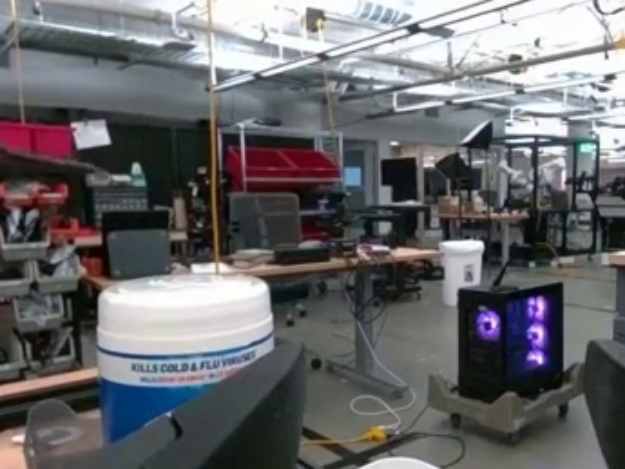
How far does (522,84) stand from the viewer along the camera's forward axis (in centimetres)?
508.4

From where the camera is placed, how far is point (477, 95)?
17.018 feet

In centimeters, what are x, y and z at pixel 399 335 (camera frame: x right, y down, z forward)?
(57.5, 66.5, 377.2)

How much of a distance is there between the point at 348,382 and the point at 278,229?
87.1cm

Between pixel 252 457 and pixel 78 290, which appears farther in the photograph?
pixel 78 290

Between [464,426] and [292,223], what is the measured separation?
1396mm

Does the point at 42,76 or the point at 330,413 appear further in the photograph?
the point at 42,76

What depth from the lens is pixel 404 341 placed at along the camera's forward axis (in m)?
3.62

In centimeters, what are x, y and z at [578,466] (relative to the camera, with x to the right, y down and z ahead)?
(95.1, 83.0, 195.3)

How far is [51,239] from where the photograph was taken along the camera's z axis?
241.0 cm

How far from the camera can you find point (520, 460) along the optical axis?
2024mm

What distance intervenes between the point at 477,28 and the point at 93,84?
10.631 feet

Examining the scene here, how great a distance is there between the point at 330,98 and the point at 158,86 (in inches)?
56.98

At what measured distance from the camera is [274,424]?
8.5 cm

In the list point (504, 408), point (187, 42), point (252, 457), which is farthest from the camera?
point (187, 42)

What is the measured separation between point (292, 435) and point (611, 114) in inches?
220.17

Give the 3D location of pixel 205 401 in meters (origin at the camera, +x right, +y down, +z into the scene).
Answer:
(-0.014, 0.022, 0.079)

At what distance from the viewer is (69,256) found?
2436 mm

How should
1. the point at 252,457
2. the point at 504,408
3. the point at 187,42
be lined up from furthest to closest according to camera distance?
the point at 187,42 → the point at 504,408 → the point at 252,457

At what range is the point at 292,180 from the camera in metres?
3.63

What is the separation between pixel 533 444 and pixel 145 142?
3.79 meters

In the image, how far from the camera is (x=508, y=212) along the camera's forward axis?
4.71 meters

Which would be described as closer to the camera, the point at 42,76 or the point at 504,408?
the point at 504,408
